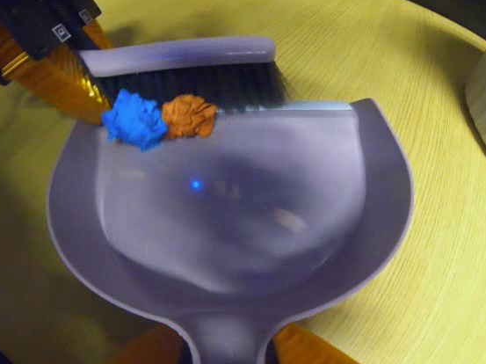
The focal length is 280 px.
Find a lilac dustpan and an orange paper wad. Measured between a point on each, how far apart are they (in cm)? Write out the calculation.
Lilac dustpan: pixel (234, 214), depth ≈ 16.0 cm
Orange paper wad: pixel (188, 116), depth ≈ 16.4 cm
Gap across the image ≈ 7.2 cm
Depth gap = 16.4 − 16.0 = 0.4 cm
Total distance = √(gap across the image² + depth gap²) = √(7.2² + 0.4²) = 7.2 cm
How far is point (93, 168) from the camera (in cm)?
17.5
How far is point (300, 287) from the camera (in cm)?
13.7
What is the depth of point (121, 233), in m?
0.16
